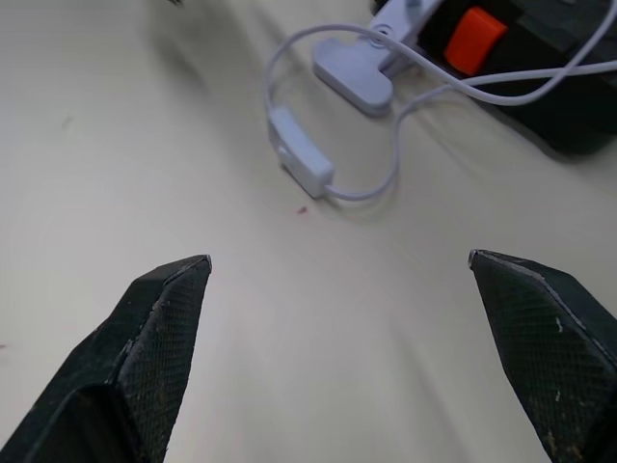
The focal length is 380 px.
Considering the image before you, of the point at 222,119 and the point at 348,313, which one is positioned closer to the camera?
the point at 348,313

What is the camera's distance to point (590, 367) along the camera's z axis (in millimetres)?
60

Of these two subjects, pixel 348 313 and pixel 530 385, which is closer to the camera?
pixel 530 385

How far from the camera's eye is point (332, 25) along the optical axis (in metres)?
0.319

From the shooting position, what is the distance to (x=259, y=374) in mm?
166

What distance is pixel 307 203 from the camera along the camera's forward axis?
0.234 meters

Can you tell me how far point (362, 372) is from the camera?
18.8 centimetres

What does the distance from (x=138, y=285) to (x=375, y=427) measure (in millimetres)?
144

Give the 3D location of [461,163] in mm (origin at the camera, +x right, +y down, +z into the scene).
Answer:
(114, -49, 274)

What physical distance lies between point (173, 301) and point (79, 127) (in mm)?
205

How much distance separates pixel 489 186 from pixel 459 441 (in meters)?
0.169

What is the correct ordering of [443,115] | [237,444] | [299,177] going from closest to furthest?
[237,444] → [299,177] → [443,115]

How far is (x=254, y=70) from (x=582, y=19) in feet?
0.766

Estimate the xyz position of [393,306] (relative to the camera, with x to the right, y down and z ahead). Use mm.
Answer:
(50, 41, 210)

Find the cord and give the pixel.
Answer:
[397,145]

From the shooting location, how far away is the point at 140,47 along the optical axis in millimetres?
268

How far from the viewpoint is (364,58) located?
0.919ft

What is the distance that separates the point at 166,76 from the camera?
0.855 ft
